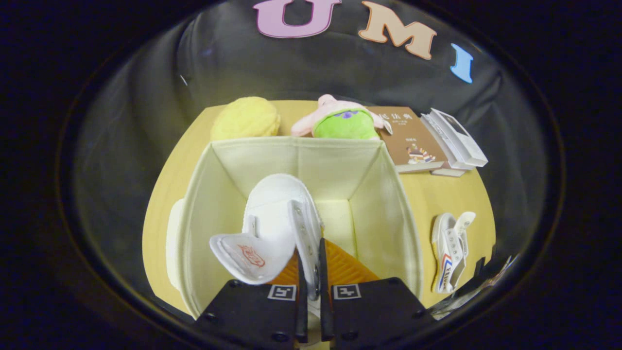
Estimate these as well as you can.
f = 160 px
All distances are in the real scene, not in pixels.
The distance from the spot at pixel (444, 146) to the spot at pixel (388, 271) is 477 millimetres.
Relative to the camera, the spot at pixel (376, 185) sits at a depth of 194 millimetres.
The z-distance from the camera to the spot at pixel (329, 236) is 265 millimetres.
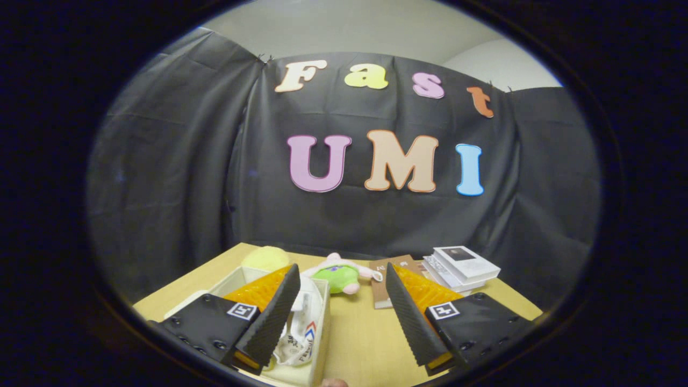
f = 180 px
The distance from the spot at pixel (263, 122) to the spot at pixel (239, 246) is 705 millimetres.
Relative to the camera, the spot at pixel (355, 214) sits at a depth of 822 millimetres.
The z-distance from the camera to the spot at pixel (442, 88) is 682 millimetres.
